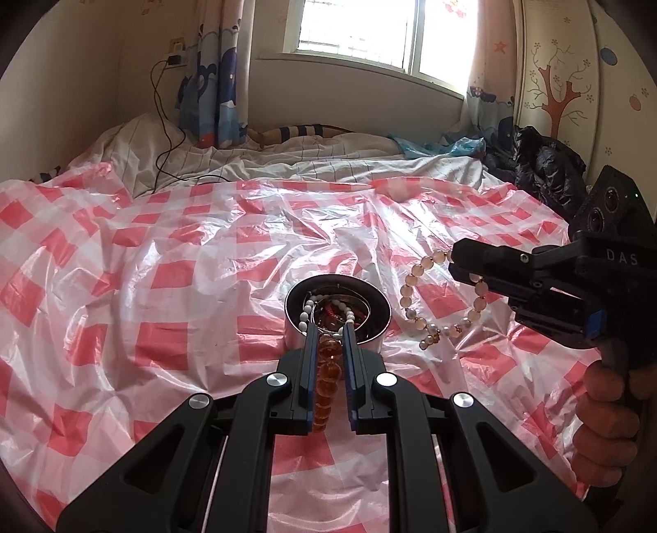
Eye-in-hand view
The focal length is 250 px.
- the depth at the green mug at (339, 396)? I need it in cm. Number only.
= not in the image
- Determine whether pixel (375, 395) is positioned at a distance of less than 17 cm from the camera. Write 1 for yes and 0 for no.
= 1
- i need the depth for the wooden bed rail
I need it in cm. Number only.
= not visible
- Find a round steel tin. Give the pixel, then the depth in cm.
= (371, 333), 21.7 cm
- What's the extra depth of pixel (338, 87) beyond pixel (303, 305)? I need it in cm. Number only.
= 66.4
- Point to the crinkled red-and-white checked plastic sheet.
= (172, 287)
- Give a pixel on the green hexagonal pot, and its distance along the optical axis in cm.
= can't see any green hexagonal pot
